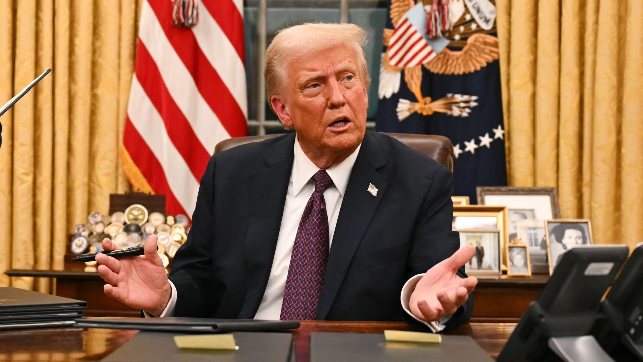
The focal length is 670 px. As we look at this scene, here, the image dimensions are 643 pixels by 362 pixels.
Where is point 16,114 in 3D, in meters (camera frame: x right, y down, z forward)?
(-1.48, -0.32, 3.26)

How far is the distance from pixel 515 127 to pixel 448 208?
56.0 inches

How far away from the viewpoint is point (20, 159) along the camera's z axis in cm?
326

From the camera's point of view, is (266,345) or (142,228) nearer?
(266,345)

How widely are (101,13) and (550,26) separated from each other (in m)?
2.18

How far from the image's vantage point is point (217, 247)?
1.90 metres

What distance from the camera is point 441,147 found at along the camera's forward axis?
2.28 m

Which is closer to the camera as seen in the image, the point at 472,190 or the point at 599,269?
the point at 599,269

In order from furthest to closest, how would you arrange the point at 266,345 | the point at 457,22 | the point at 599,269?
the point at 457,22
the point at 266,345
the point at 599,269

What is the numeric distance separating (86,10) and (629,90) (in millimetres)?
2591

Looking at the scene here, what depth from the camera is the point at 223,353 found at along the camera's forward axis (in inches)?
40.3

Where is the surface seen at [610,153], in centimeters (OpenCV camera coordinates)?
(131, -12, 304)

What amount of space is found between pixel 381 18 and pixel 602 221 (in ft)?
4.88

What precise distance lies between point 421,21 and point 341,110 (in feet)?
4.79

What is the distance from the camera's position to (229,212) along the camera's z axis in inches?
76.3

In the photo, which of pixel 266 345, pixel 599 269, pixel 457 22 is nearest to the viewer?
pixel 599 269

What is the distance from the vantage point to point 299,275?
1751mm

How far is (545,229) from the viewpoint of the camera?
9.44ft

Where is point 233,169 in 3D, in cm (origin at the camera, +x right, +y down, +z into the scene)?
(-27, -4, 204)

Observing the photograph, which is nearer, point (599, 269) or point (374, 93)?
point (599, 269)

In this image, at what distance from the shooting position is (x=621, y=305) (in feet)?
3.15

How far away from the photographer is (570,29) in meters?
3.08

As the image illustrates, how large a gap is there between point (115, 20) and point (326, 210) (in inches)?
78.5
